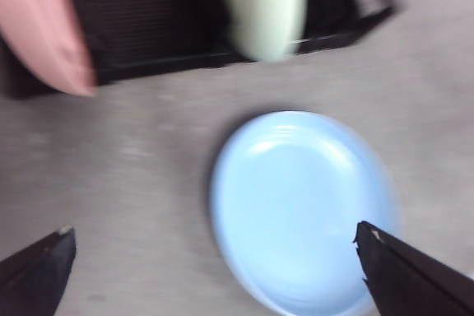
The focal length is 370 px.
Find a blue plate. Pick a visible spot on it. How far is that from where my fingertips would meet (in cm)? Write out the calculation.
Where the fingertips would meet: pixel (220, 235), depth ≈ 12.3 cm
Blue plate: pixel (297, 179), depth ≈ 38.9 cm
Forward = object depth − fingertip depth = 38.9 − 12.3 = 26.6 cm
Right of the fingertips ≈ 8.3 cm
Down from the fingertips ≈ 0.6 cm
Straight-line distance = √(forward² + right² + down²) = √(26.6² + 8.3² + 0.6²) = 27.9 cm
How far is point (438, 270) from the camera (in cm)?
8.9
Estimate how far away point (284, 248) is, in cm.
36.2
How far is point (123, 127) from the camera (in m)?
0.349
